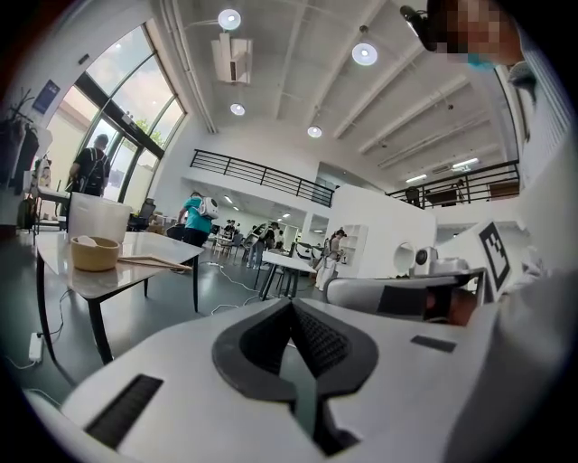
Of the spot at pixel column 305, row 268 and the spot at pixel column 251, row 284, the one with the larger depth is the spot at pixel column 251, row 284.
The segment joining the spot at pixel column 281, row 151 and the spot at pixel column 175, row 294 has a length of 5.99 m.
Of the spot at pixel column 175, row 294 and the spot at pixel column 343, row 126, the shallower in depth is the spot at pixel column 175, row 294.
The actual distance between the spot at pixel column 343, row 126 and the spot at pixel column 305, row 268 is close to 6.25 m.
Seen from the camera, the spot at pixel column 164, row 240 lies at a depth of 1.01 m.
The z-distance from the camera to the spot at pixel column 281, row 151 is 5.42 m.
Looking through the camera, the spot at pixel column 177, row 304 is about 1.21 m away.
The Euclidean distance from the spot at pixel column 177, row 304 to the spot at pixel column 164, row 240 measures 0.79 m.
